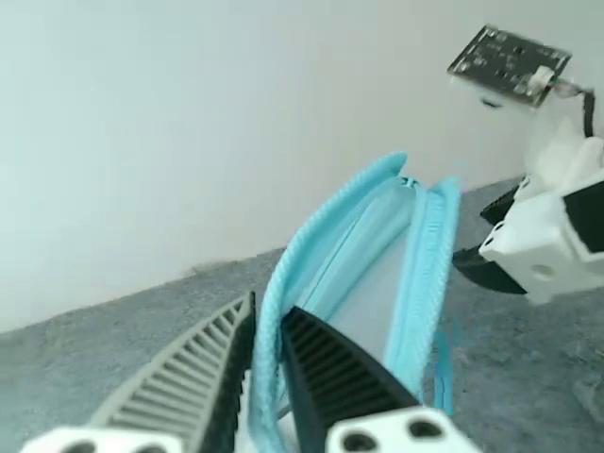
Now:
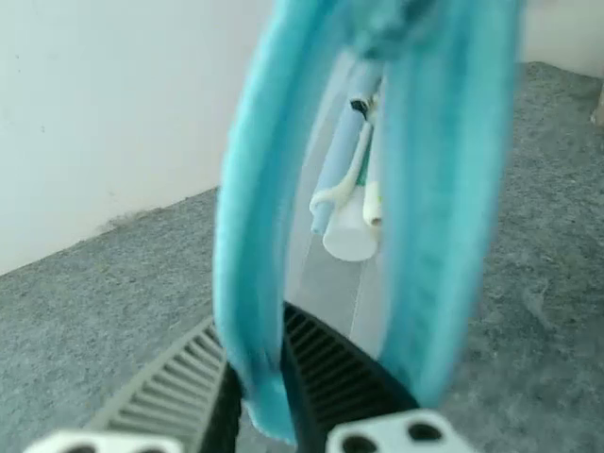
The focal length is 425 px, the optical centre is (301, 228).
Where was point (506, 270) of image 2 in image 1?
[559, 360]
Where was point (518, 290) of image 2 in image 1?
[570, 381]
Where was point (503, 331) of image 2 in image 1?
[553, 418]
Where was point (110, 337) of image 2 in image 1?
hidden
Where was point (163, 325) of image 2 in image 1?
hidden
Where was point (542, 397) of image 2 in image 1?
out of view
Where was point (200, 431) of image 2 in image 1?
on the gripper
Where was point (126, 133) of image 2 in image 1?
[219, 195]
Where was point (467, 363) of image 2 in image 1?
[515, 444]
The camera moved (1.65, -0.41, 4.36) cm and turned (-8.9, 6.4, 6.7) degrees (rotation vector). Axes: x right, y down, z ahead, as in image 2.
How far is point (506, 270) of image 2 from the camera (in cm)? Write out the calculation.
Same point in image 1: (559, 360)
Lens distortion: small
With the camera's turn undone = (559, 360) rotated by (8.9, -6.4, -6.7) degrees = (500, 260)
Parallax in y = 260 − 270 = -10 px
Pixels from centre = 260 − 228 = 32 px
Depth = (focal length × move down − pixels from centre × move ahead) / parallax = (425 × (-0.41) − 32 × 4.36) / (-10) = (-174.25 − 139.52) / (-10) = -313.77 / (-10) = 31.4 cm
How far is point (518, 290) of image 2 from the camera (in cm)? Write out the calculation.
Same point in image 1: (570, 381)
Lens distortion: small
With the camera's turn undone = (570, 381) rotated by (8.9, -6.4, -6.7) degrees = (510, 277)
Parallax in y = 277 − 290 = -13 px
Pixels from centre = 277 − 228 = 49 px
Depth = (focal length × move down − pixels from centre × move ahead) / parallax = (425 × (-0.41) − 49 × 4.36) / (-13) = (-174.25 − 213.64) / (-13) = -387.89 / (-13) = 29.8 cm
